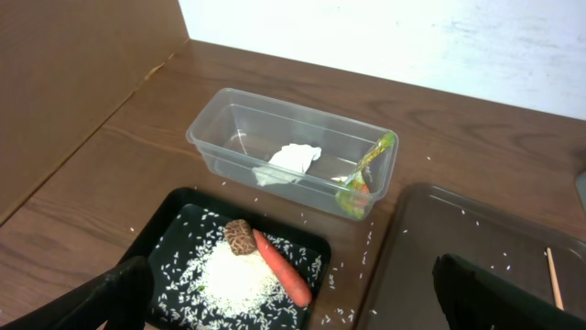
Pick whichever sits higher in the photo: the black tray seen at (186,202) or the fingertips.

the black tray seen at (186,202)

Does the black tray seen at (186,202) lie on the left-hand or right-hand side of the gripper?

left

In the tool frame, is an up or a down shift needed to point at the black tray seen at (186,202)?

down

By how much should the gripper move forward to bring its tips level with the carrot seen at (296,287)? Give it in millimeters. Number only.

212

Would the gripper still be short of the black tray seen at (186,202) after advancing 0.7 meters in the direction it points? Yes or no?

no

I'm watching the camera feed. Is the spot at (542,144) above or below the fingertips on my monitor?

above

